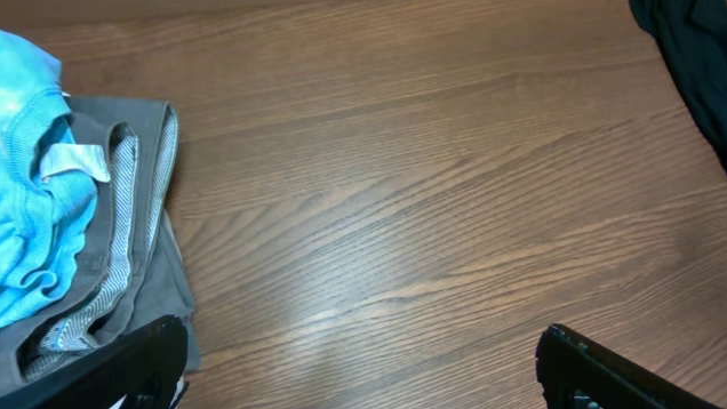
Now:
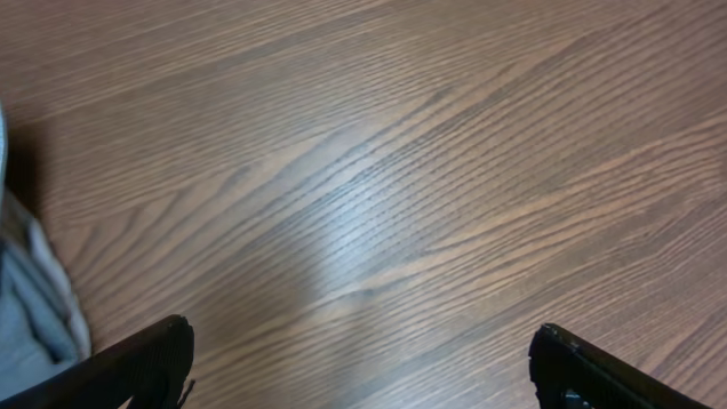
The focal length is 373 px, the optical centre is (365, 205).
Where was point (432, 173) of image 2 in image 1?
[455, 216]
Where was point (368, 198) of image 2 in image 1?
[407, 228]
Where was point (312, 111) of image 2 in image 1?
[371, 161]
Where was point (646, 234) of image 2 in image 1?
[618, 285]
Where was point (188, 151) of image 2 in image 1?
[279, 177]
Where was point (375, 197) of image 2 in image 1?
[412, 228]
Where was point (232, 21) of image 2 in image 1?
[321, 92]
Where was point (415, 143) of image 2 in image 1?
[444, 193]
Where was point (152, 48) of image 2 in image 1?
[263, 103]
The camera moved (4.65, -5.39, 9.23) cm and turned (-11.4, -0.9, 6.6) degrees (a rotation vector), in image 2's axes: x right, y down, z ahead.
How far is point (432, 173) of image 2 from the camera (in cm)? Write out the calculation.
In image 1: (455, 216)
Lens distortion: small
Without the rotation = (455, 216) rotated by (11.4, 0.9, -6.6) degrees = (459, 130)
Parallax in y = 130 - 173 = -43 px
Pixels from centre = 130 - 205 = -75 px
Depth = (focal length * move down - pixels from centre * move ahead) / parallax = (373 * (-5.39) - (-75) * 9.23) / (-43) = (-2010.47 - (-692.25)) / (-43) = -1318.22 / (-43) = 30.7 cm
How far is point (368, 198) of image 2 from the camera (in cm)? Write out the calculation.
In image 1: (407, 228)
Lens distortion: small
Without the rotation = (407, 228) rotated by (11.4, 0.9, -6.6) degrees = (411, 148)
Parallax in y = 148 - 198 = -50 px
Pixels from centre = 148 - 205 = -57 px
Depth = (focal length * move down - pixels from centre * move ahead) / parallax = (373 * (-5.39) - (-57) * 9.23) / (-50) = (-2010.47 - (-526.11)) / (-50) = -1484.36 / (-50) = 29.7 cm
